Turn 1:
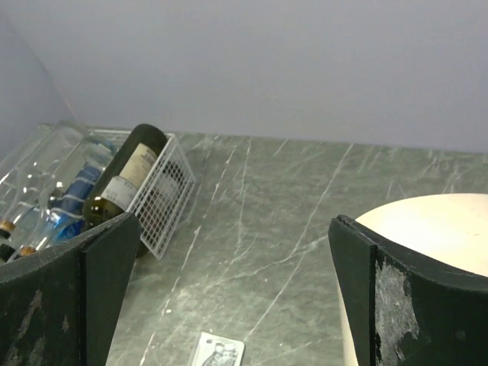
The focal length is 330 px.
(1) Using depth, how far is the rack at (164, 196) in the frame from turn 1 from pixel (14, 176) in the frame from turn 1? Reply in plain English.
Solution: Approximately 34.1 cm.
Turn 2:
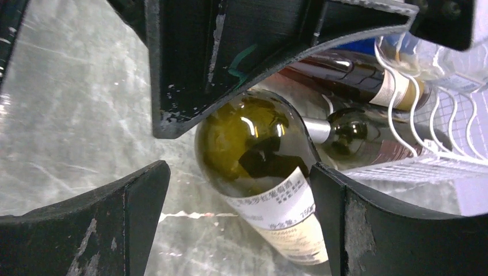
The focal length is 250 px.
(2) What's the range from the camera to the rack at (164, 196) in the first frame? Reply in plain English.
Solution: Roughly 65.5 cm.
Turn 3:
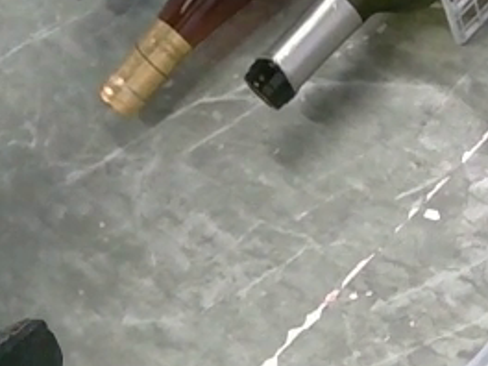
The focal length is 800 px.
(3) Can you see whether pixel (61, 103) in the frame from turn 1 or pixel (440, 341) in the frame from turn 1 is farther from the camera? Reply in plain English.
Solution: It would be pixel (61, 103) in the frame from turn 1.
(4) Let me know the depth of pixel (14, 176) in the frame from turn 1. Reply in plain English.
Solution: It's roughly 70.6 cm from the lens.
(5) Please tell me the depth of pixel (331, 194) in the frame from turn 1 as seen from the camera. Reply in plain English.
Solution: It's about 67.2 cm away.
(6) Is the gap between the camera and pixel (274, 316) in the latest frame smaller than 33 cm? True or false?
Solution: False.
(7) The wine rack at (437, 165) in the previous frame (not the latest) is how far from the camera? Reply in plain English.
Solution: Roughly 26.2 cm.
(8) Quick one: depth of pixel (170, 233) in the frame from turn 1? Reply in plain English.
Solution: About 67.6 cm.
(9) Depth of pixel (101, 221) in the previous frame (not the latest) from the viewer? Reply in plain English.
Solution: Looks like 8.3 cm.
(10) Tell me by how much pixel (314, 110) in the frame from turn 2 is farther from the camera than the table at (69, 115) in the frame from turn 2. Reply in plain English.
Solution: 14.5 cm.
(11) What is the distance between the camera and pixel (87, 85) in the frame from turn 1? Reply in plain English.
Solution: 88.8 cm, roughly.
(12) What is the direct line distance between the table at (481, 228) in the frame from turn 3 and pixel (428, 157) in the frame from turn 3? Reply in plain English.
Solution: roughly 5.3 cm
